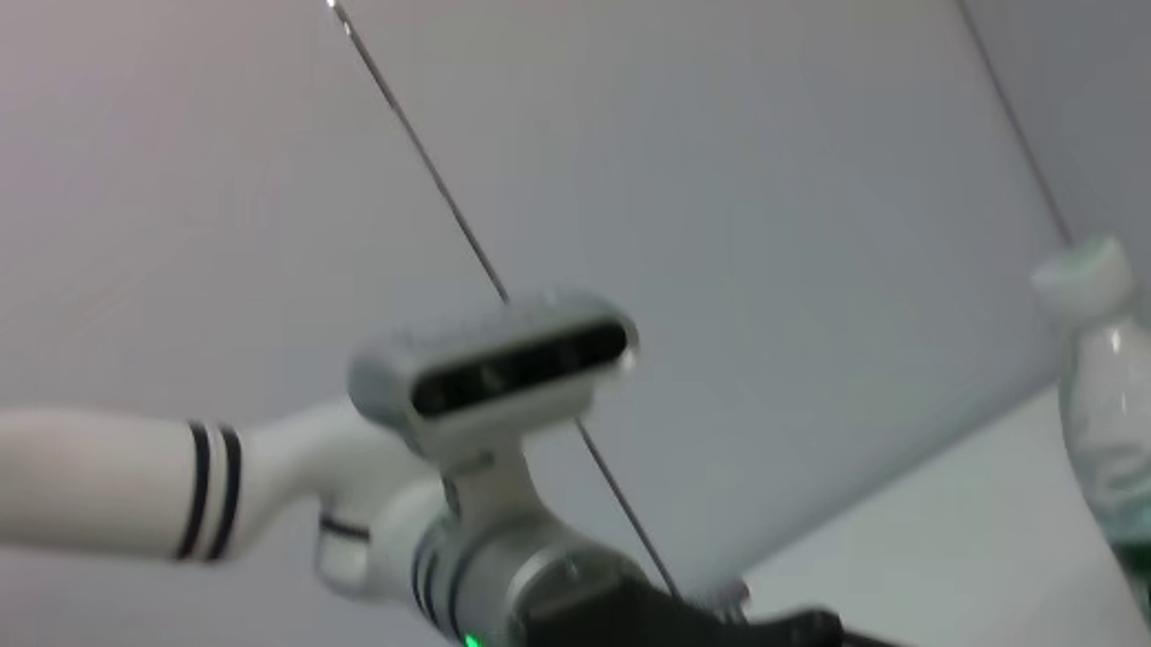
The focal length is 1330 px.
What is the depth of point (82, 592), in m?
0.788
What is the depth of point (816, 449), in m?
0.913
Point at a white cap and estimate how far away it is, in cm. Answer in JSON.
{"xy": [1083, 285], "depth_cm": 44.2}
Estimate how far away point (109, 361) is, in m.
0.765
